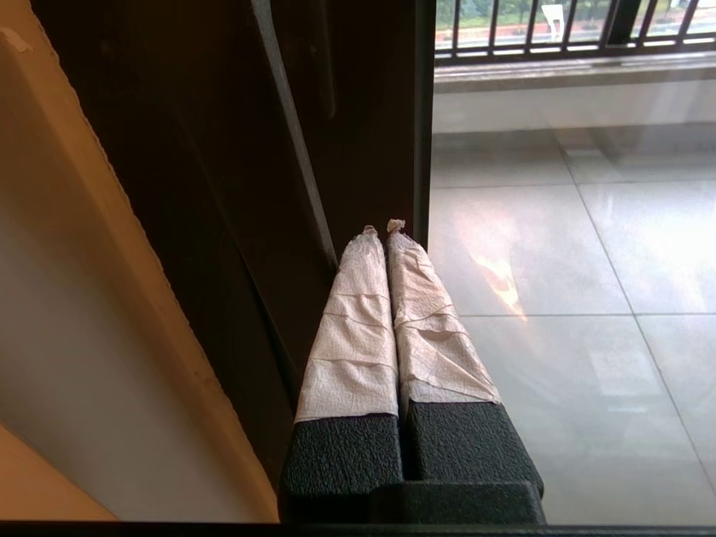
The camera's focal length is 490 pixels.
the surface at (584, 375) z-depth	1.22 m
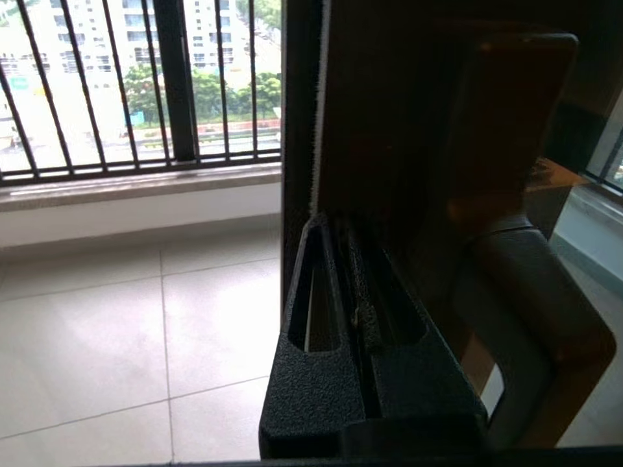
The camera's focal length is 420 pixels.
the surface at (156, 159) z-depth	1.73 m
